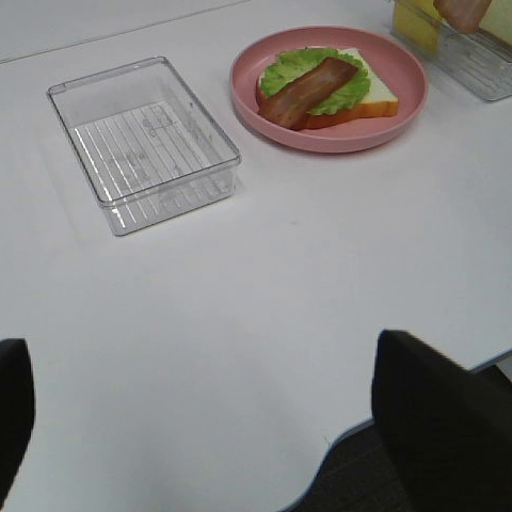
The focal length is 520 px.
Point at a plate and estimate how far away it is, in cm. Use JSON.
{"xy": [395, 64], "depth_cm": 59.4}
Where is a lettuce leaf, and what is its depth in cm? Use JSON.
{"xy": [294, 63], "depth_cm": 58.9}
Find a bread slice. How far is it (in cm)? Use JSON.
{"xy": [380, 101], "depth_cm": 54.6}
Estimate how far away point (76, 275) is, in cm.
44.2
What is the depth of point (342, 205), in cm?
48.3
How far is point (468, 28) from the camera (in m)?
0.48
